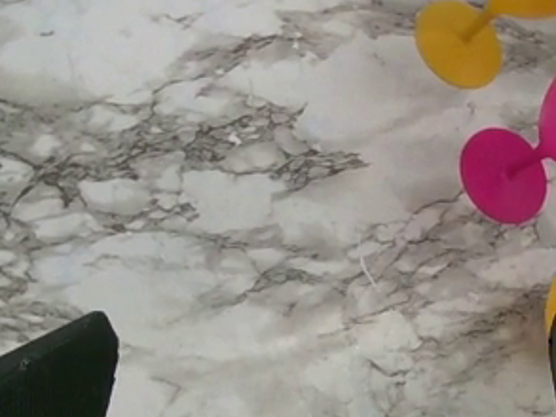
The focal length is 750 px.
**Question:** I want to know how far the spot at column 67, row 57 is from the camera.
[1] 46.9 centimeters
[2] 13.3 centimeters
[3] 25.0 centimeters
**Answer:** 1

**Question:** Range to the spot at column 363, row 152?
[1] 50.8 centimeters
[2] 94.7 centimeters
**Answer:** 1

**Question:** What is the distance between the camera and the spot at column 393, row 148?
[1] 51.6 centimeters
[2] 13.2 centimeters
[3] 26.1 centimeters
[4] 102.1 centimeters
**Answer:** 1

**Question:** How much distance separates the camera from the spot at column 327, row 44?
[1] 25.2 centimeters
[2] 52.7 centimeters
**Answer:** 2

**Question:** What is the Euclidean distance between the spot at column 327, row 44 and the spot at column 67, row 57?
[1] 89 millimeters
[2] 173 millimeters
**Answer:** 2

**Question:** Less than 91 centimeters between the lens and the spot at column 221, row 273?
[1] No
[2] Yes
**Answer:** 2

